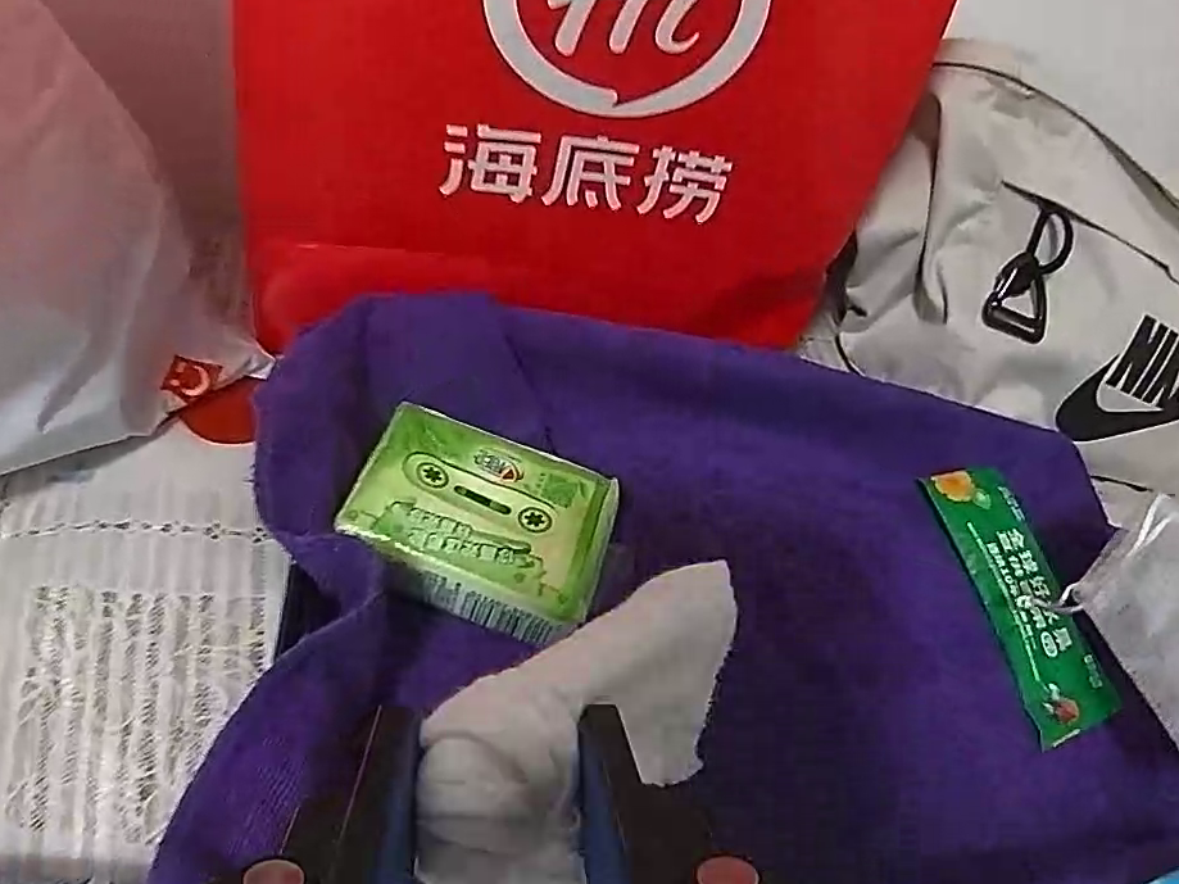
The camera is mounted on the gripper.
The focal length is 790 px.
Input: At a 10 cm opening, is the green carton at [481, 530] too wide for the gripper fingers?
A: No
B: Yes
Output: A
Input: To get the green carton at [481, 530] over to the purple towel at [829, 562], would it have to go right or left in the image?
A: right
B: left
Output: A
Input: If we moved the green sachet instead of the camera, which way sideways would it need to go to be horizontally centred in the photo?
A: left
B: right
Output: A
